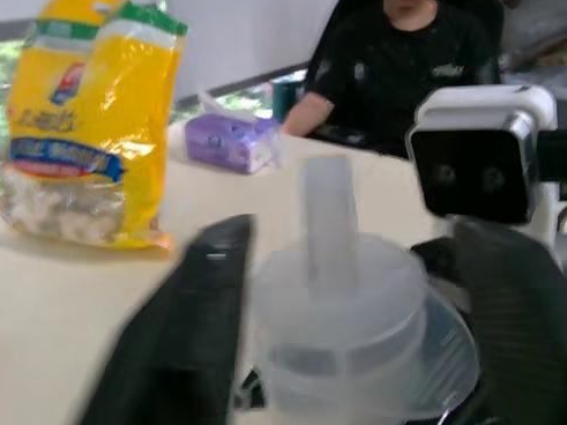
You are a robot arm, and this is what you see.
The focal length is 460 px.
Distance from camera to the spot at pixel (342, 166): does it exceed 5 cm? yes
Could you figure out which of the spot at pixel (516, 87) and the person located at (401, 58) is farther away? The person located at (401, 58) is the more distant one.
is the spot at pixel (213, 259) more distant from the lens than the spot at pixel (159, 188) no
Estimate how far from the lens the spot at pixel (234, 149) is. It's 63.9 cm away.
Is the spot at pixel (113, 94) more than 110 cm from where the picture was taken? no
